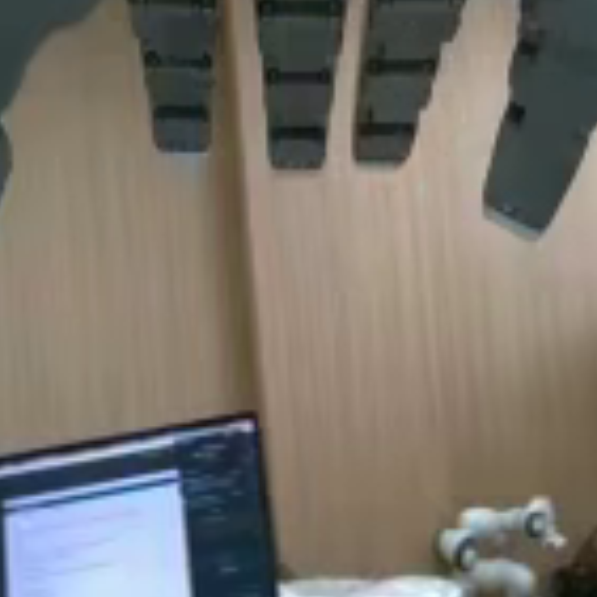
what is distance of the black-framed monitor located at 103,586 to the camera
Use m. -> 0.848 m
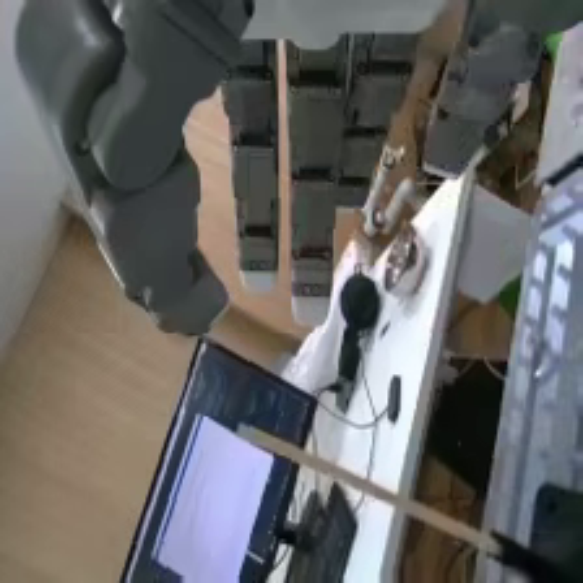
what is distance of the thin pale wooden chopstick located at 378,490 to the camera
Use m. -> 0.170 m
